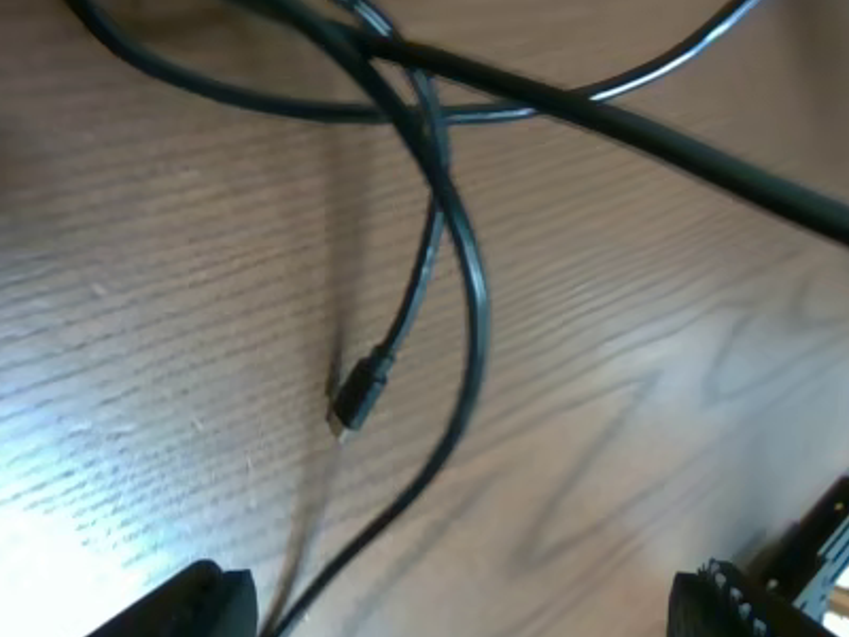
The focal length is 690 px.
If we only count the gripper's forward direction, how far is the small plug at (359, 391) from the fingertips (meters)? 0.099m
How far left or right of the fingertips is the small plug at (359, 391) (meters)? 0.029m to the left
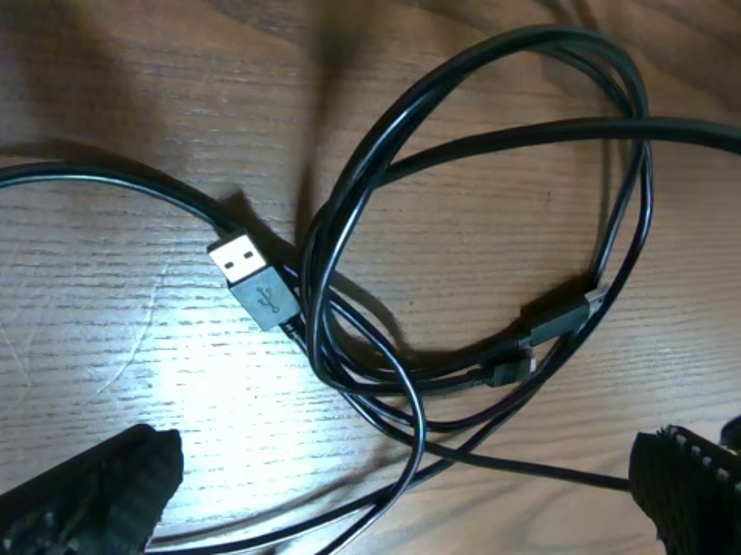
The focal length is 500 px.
If we only count the gripper's forward direction, how far is the USB plug at (257, 285) from the fingertips (meters)? 0.061m
How far left or right of the fingertips is the USB plug at (257, 285) (meters)? 0.044m to the left
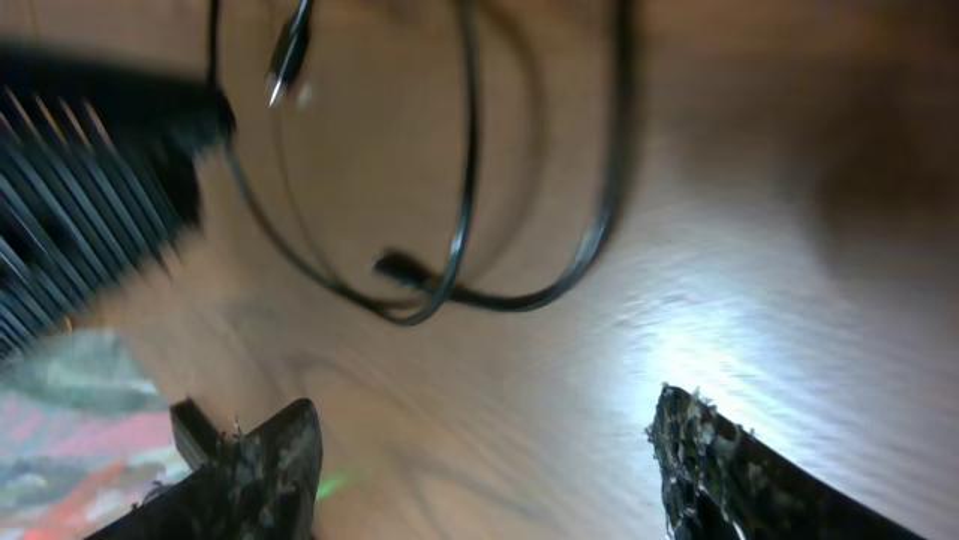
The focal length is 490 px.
If we only count the gripper's forward direction, how far is the black plug at (291, 47) from the fingertips (meters)? 0.196m
How far left or right of the fingertips is the black plug at (291, 47) (meters)? 0.094m to the left
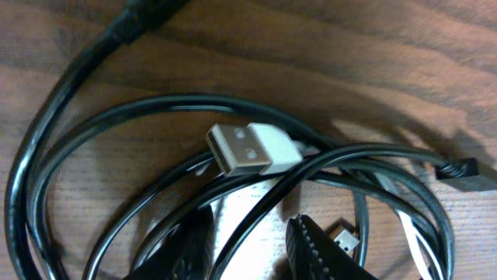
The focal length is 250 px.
If we only count the gripper's forward direction, how far is the black USB plug at (468, 175) from the fingertips (meters)? 0.011m
How far left or right of the fingertips is the black USB plug at (468, 175) (meters)? 0.086m to the right
